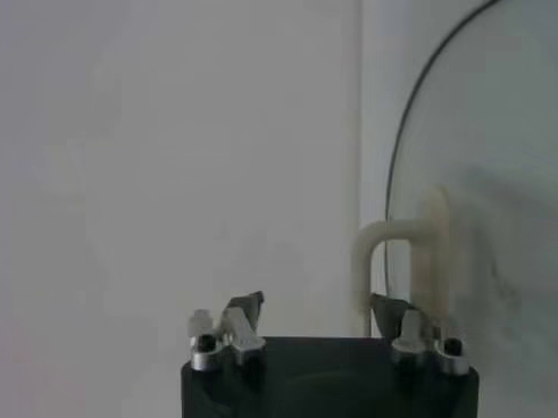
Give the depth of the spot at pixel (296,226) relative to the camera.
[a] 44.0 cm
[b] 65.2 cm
[a] 44.0 cm
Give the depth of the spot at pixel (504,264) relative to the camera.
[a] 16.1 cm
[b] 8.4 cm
[a] 16.1 cm
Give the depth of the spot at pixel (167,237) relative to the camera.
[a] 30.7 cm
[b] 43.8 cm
[b] 43.8 cm
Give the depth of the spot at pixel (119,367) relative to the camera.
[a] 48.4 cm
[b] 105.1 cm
[a] 48.4 cm
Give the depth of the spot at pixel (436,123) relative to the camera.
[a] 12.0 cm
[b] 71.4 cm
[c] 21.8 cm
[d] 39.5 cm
[c] 21.8 cm
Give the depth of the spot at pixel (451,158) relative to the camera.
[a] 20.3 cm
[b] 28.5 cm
[a] 20.3 cm
